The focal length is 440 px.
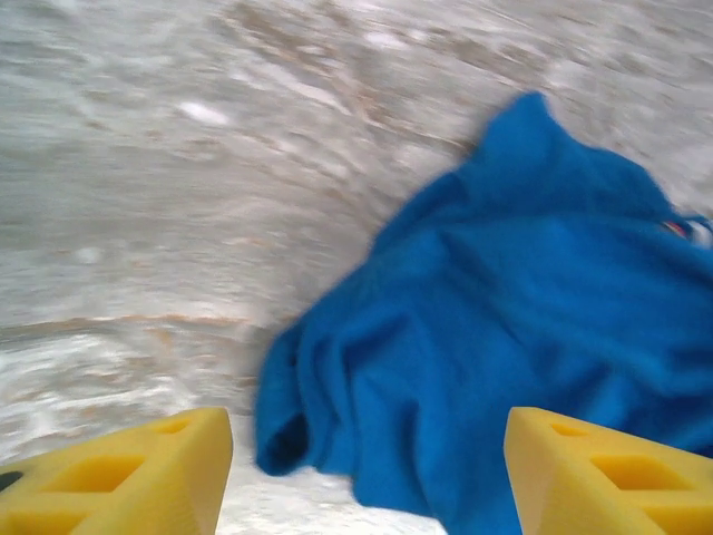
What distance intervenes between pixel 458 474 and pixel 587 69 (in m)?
0.376

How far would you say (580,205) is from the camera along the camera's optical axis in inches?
12.80

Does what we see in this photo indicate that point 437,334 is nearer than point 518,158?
Yes

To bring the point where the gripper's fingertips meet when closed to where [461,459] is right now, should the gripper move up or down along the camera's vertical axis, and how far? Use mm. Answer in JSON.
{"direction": "down", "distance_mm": 72}

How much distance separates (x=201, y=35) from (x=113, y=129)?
9.3 cm

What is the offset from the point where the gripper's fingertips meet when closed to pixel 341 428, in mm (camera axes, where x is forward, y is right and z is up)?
(141, -12, -51)

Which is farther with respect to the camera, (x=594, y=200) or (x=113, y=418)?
(x=594, y=200)

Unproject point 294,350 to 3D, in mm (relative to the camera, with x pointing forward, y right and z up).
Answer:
(250, -38, -47)

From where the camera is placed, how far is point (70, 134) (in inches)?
10.09

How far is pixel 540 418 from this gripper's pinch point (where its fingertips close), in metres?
0.035

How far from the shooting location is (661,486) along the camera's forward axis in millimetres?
66

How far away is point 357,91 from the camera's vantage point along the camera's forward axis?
0.323 metres

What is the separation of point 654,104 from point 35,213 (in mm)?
516

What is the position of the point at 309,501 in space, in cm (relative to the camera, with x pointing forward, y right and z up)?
(24.3, -3.0, -13.0)

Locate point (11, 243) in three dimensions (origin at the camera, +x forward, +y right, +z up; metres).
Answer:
(0.233, -0.189, 0.013)

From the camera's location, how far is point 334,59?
325 millimetres

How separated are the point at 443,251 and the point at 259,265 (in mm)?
116

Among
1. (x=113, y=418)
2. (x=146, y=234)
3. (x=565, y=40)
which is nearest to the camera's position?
(x=113, y=418)

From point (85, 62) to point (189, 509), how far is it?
0.296 m

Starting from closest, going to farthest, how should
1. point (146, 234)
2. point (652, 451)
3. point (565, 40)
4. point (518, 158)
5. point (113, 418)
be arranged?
point (652, 451), point (113, 418), point (146, 234), point (518, 158), point (565, 40)

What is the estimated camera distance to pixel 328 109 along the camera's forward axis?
1.024 ft

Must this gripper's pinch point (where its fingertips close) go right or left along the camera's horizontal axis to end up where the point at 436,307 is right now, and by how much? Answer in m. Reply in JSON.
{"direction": "right", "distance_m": 0.044}

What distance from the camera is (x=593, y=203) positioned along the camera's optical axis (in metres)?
0.327

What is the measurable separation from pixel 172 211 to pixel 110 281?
0.174ft

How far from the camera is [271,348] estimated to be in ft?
0.835

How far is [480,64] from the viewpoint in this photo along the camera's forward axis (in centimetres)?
36.7

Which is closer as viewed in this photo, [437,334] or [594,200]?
[437,334]
